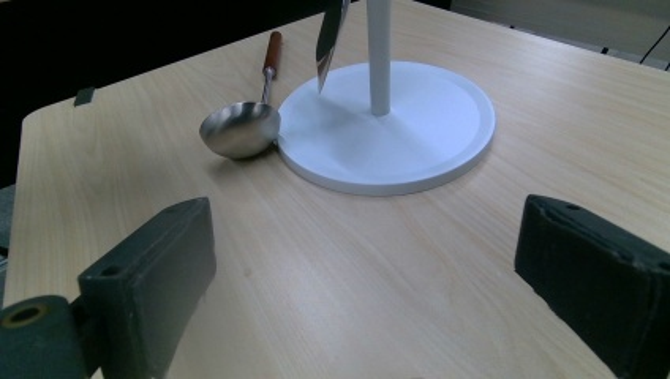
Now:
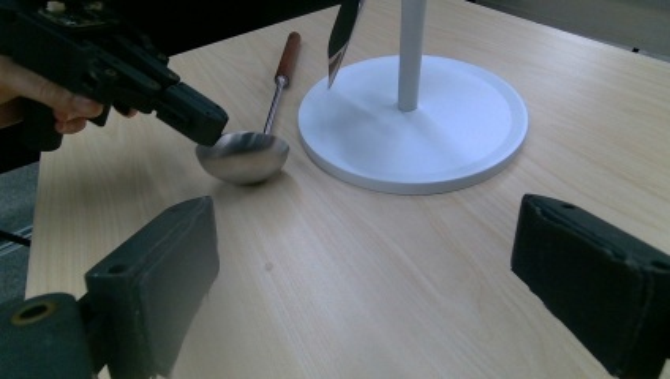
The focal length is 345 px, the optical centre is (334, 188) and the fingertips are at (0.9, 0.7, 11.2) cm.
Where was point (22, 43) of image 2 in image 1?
out of view
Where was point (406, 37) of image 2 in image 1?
[374, 43]
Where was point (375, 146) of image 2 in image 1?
[350, 150]
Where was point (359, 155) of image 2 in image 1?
[335, 160]
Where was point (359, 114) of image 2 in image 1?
[337, 119]
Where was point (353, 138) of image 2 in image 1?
[330, 143]
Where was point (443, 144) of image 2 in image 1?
[415, 145]
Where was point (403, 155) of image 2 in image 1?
[377, 157]
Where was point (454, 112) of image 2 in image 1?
[425, 115]
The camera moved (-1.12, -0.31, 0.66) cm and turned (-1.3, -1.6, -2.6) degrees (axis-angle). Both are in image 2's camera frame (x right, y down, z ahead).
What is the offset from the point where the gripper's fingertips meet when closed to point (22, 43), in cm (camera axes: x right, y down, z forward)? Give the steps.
Match in image 1: out of view, so can't triangulate
Depth ≈ 18.6 cm
Right of the camera = (x - centre x) · depth / focal length = (22 - 334) · 18.6 / 345 = -16.8 cm
Down from the camera = (y - centre y) · depth / focal length = (43 - 188) · 18.6 / 345 = -7.8 cm
From the fingertips = (right, down, depth) - fingertips = (-16.8, -7.8, 18.6) - (0.9, 0.7, 11.2) = (-17.7, -8.5, 7.4) cm
Would closing now pinch that exact spot? no
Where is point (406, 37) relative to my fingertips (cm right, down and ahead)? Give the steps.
Match in image 1: (374, 43)
Lens distortion: small
Corrected for the turn = (374, 43) rotated by (1.3, 1.6, 2.6) degrees = (391, 35)
Shift in x = 391 - 406 = -15 px
Pixels from centre = 391 - 334 = 57 px
Depth = (focal length · move right - pixels from centre · move ahead) / shift = (345 · (-1.12) - 57 · 0.66) / (-15) = (-386.4 - 37.62) / (-15) = -424.02 / (-15) = 28.3 cm
Right of the camera ≈ 6.0 cm
Down from the camera ≈ -12.6 cm
From the fingertips = (right, down, depth) - fingertips = (6.0, -12.6, 28.3) - (0.9, 0.7, 11.2) = (5.1, -13.3, 17.1) cm
Would closing now pinch that exact spot? no
